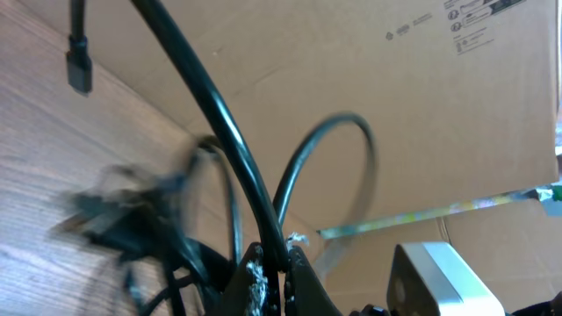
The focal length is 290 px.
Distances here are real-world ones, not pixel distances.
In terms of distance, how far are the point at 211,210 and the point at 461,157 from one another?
660 mm

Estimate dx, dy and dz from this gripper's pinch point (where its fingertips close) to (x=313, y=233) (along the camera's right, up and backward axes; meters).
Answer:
(0.124, -0.259, -1.012)

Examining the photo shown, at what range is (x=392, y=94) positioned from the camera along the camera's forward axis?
609mm

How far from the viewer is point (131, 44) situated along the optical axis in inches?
22.02

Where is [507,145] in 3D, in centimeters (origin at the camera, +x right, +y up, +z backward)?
(55.0, 3.2, -69.0)

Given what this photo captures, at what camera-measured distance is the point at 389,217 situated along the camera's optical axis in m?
1.003

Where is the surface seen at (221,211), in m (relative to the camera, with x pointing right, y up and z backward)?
(-0.157, -0.139, -0.743)

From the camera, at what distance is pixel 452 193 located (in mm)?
862

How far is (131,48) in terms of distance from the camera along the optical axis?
22.34 inches

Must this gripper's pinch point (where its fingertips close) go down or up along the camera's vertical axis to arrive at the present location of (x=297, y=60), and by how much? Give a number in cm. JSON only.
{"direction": "up", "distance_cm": 22.9}

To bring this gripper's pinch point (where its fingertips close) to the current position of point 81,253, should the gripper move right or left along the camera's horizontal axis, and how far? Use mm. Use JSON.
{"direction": "left", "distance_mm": 324}

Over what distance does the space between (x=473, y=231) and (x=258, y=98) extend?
0.775 metres

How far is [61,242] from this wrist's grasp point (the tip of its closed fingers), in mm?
496

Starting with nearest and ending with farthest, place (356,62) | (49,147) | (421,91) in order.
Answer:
1. (49,147)
2. (356,62)
3. (421,91)

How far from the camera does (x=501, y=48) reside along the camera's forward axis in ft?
1.691

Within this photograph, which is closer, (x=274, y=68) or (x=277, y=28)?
(x=277, y=28)

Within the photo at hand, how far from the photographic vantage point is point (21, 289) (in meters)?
0.388

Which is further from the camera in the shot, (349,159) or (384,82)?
(349,159)

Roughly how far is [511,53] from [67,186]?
0.820 metres

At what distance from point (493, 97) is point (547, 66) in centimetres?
9.5

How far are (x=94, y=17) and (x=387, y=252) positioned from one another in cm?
104.3

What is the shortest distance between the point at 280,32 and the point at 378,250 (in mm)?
826

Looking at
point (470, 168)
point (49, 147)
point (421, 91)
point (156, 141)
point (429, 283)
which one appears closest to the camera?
point (429, 283)

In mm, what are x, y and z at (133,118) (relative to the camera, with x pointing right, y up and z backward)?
(-324, 86, -618)

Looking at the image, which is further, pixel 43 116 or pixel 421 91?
pixel 421 91

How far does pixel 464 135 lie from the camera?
0.680 metres

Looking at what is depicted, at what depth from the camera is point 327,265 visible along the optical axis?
1103mm
